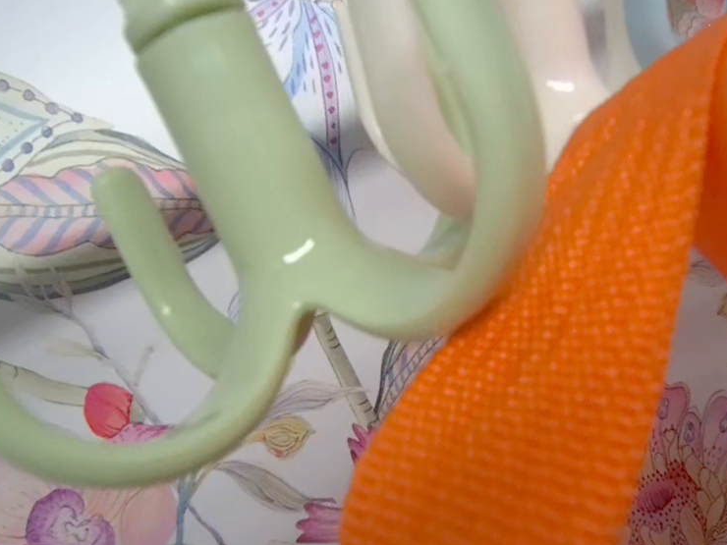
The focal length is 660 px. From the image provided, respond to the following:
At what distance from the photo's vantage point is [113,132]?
27.1 centimetres

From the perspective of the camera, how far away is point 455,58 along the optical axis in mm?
73

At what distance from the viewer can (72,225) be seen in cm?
26.6

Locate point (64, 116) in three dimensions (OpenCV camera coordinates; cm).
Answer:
(-10.9, -5.3, 26.9)

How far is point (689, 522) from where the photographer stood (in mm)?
294

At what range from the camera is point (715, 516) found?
0.973 feet

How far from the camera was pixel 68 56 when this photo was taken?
0.271 m

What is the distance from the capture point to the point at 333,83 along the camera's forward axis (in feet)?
0.937

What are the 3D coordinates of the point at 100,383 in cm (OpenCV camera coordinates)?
(-9.7, 4.0, 26.4)

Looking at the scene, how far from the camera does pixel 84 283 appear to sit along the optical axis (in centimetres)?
26.6

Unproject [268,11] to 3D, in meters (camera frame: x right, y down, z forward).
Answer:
(-0.036, -0.098, 0.283)

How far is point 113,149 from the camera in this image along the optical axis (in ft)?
0.888
